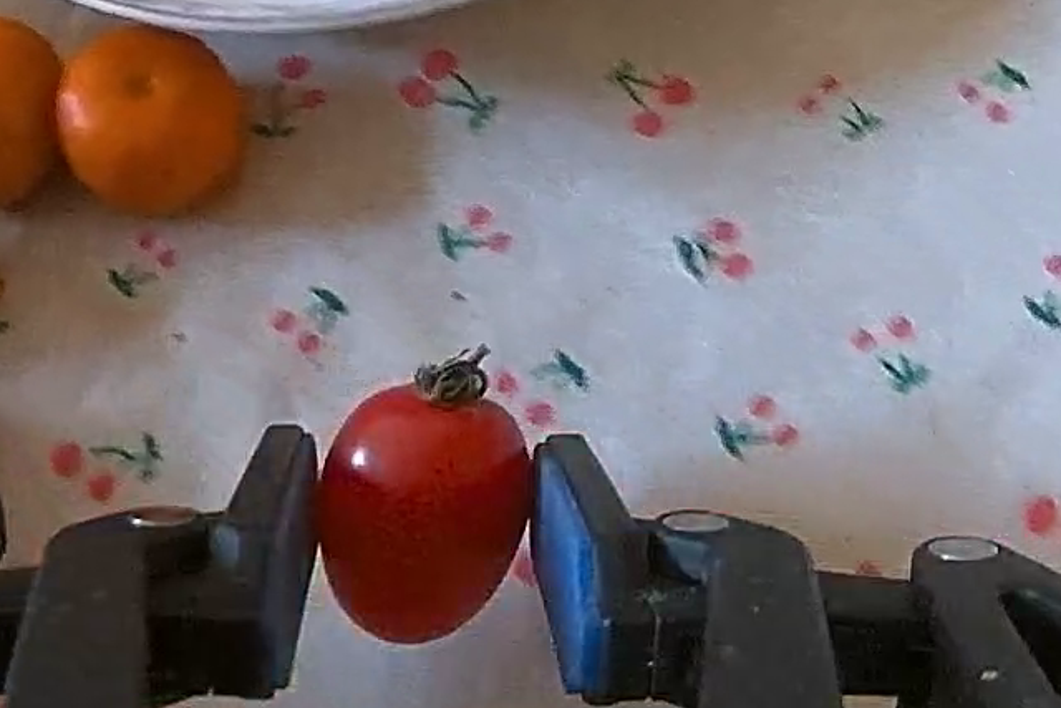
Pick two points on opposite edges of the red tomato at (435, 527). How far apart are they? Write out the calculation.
True span ≈ 2.8 cm
Opposite edges: (370, 395), (478, 612)
Span in pixels = √((478 − 370)² + (612 − 395)²) = 242 px
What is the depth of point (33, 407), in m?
0.205
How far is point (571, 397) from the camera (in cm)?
19.2
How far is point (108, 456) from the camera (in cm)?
19.9
